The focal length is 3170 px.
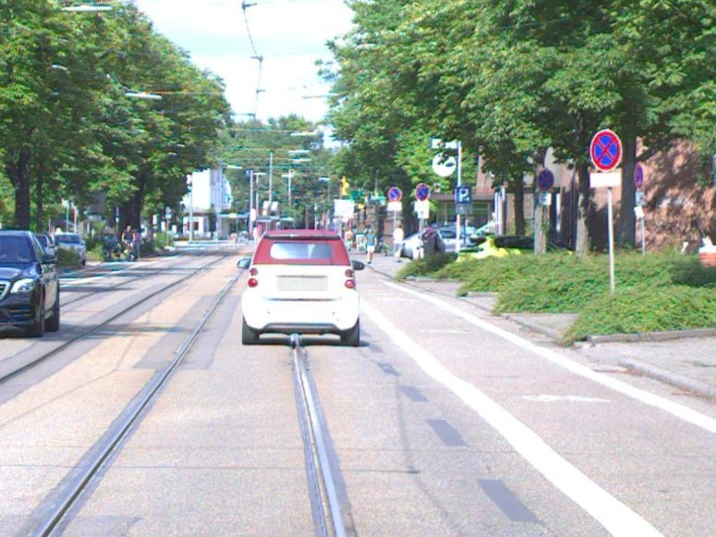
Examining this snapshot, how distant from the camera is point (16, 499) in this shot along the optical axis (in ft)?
57.2

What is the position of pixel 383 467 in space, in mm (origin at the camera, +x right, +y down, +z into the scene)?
(162, 1253, 20098)

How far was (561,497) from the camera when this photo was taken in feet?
60.0

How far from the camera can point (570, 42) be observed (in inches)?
2863

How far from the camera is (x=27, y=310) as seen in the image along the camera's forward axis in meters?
44.3

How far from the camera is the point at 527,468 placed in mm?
20323

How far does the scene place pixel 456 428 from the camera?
79.6 ft

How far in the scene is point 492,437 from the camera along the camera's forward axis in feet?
76.5

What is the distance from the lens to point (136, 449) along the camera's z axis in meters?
21.7

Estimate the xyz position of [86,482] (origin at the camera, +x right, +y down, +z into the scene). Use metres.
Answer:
(-1.61, 1.26, 18.75)

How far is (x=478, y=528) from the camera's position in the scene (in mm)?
16191
